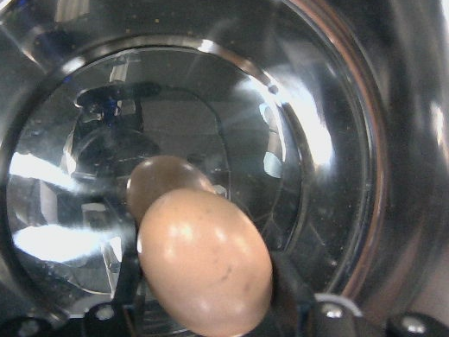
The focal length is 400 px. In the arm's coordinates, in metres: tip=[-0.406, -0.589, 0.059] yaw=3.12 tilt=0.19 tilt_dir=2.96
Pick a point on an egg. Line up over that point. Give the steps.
Egg: at (204, 255)
Where the gripper would land: (205, 274)
Gap right in the picture ≈ -0.012 m
Gap up in the picture ≈ 0.028 m
Picture right, in the arm's axes = (cos(yaw), sin(yaw)) = (cos(3.12), sin(3.12)) = (-1.000, 0.022)
Picture up, in the arm's axes = (-sin(yaw), cos(yaw)) = (-0.022, -1.000)
Move = gap right × picture right + gap up × picture up = -0.012 × (-1.000, 0.022) + 0.028 × (-0.022, -1.000) = (0.011, -0.028) m
New position = tip + move = (-0.406, -0.589) + (0.011, -0.028) = (-0.395, -0.617) m
Length of the move = √(0.011² + (-0.028)²) = 0.030 m
Lined up before the move (within 0.02 m)? 0.030 ≥ 0.02, so no
